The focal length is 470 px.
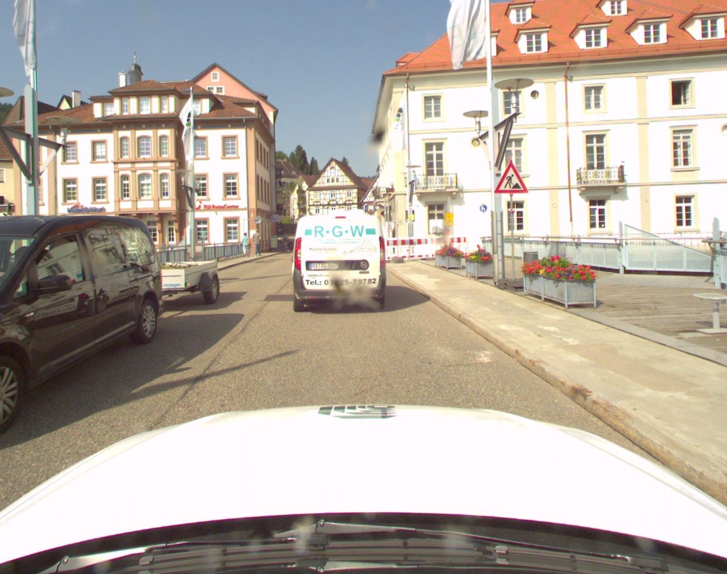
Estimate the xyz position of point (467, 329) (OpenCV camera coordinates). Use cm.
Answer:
(157, 60, 733)

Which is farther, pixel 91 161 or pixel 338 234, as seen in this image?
pixel 91 161

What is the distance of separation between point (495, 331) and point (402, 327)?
1.53 meters

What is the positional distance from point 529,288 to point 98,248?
7.76 m

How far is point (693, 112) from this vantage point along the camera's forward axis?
25107 millimetres

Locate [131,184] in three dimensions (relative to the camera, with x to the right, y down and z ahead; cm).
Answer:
(-1798, -783, 3504)

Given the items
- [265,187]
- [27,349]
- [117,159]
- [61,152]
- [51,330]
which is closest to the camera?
[27,349]

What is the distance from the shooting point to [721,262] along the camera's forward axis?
32.6 feet

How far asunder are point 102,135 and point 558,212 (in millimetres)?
33951

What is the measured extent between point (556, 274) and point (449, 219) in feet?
49.7

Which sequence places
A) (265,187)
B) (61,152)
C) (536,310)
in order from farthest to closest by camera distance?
1. (265,187)
2. (61,152)
3. (536,310)

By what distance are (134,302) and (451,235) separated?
22.9m

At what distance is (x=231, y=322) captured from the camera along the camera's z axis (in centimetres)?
795

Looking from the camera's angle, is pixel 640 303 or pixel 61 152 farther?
pixel 61 152

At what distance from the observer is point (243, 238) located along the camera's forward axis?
36628 millimetres

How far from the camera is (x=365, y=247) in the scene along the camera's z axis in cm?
855

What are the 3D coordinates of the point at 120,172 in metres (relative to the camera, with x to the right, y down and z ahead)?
(-18.84, -8.72, 35.00)

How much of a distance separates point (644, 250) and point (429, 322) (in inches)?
330

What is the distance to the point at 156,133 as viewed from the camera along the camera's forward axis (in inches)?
1365

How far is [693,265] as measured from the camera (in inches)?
480

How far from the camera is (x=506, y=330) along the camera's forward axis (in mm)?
6704

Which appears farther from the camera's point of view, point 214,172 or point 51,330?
point 214,172

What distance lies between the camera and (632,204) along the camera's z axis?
26051mm
